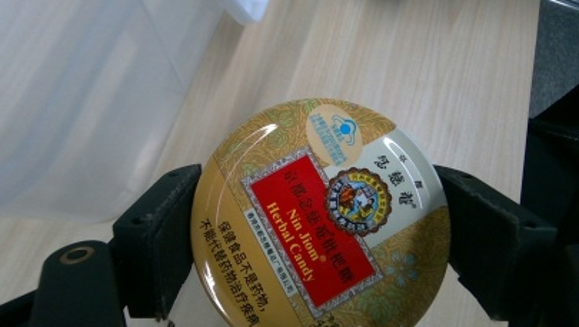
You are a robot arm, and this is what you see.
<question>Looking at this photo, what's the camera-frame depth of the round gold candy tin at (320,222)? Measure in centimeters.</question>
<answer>roughly 7.8 centimetres</answer>
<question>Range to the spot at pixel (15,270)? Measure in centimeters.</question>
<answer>roughly 16.6 centimetres</answer>
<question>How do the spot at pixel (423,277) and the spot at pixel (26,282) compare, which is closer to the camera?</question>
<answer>the spot at pixel (423,277)</answer>
